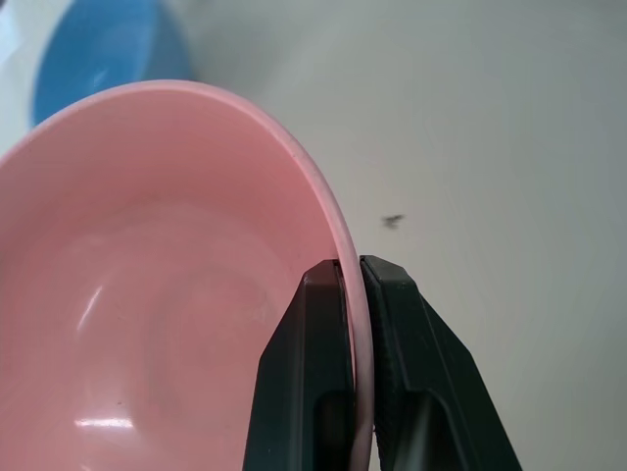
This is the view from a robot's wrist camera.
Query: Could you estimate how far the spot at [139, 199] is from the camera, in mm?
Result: 130mm.
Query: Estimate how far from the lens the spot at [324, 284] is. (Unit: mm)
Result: 72mm.
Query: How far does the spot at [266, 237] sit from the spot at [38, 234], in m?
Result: 0.081m.
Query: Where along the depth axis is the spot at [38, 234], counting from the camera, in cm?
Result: 13.2cm.
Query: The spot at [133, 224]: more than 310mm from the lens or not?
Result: No.
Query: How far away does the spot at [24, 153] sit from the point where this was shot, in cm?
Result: 11.5cm.
